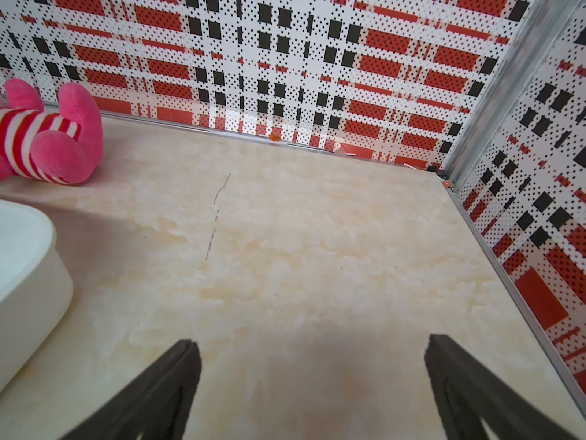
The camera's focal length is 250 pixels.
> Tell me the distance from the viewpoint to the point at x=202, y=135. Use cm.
45.3 cm
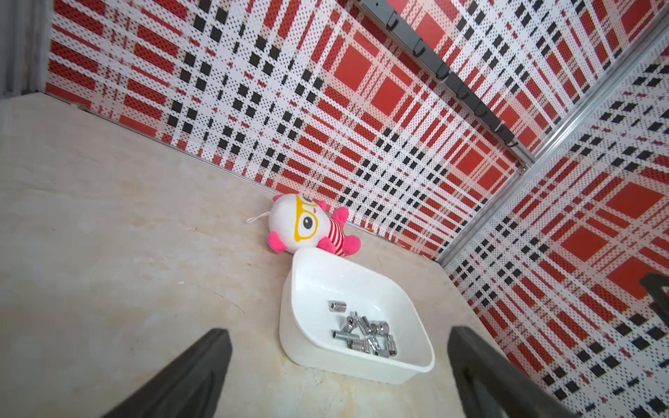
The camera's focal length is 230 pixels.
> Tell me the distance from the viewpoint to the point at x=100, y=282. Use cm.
25.2 cm
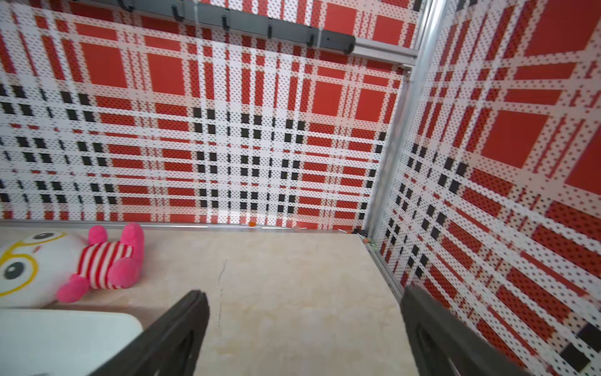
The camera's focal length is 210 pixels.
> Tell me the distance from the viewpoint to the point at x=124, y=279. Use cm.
35.1 cm
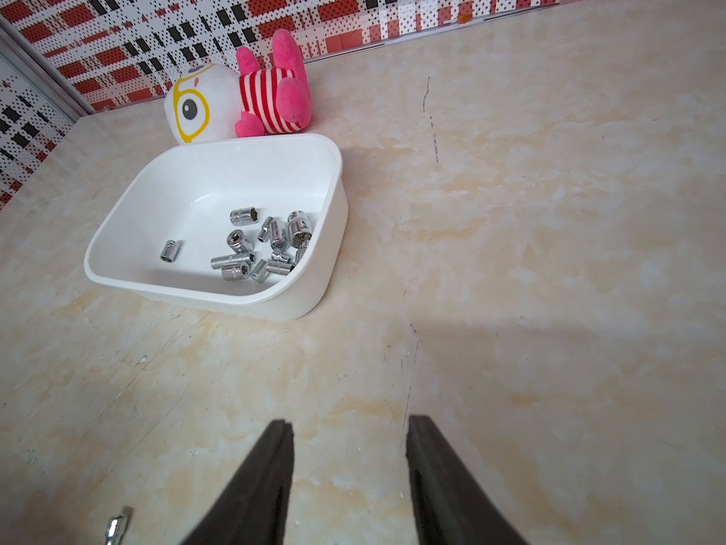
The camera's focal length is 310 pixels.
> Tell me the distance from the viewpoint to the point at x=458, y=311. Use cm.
24.2 cm
